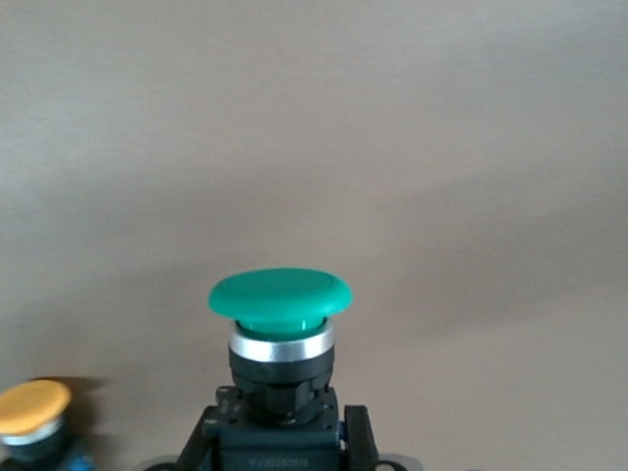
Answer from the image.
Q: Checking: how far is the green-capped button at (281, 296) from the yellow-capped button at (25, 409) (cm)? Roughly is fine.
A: About 20cm, straight-line.
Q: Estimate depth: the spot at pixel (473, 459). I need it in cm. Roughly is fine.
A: Its depth is about 28cm.
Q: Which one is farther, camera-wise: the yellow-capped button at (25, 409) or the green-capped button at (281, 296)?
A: Farther: the yellow-capped button
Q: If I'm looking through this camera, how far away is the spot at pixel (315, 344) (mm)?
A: Estimated at 125mm.
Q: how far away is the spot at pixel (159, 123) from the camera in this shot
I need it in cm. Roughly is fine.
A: Maybe 23cm.
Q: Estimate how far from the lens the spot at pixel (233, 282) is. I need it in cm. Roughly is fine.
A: About 14cm.
